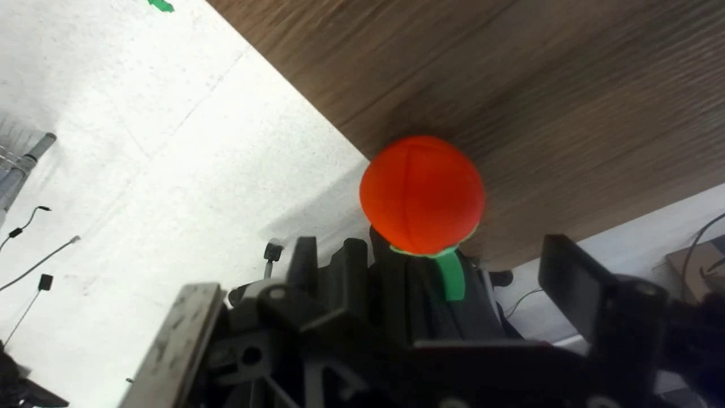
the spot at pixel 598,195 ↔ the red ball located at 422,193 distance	108 millimeters
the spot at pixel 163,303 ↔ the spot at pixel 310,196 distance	842 millimeters
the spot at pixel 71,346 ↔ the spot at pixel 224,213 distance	1227 millimeters
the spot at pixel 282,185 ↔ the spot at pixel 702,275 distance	1164 millimeters
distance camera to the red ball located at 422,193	170 millimeters
